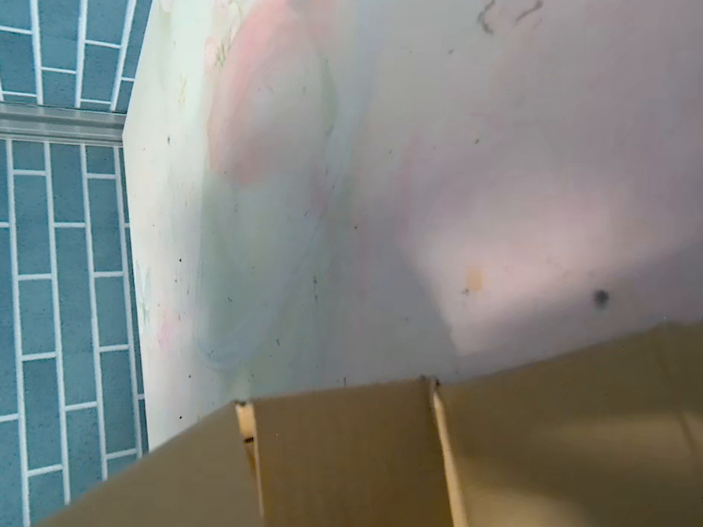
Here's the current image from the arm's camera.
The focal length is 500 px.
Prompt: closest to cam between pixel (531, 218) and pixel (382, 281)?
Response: pixel (531, 218)

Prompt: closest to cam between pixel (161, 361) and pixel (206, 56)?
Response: pixel (206, 56)

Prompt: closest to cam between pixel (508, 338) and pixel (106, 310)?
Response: pixel (508, 338)

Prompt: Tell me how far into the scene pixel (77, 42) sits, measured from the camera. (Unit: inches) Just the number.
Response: 21.9

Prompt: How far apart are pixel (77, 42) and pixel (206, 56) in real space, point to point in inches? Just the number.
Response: 13.2

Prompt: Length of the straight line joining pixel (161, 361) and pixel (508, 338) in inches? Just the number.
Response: 17.7

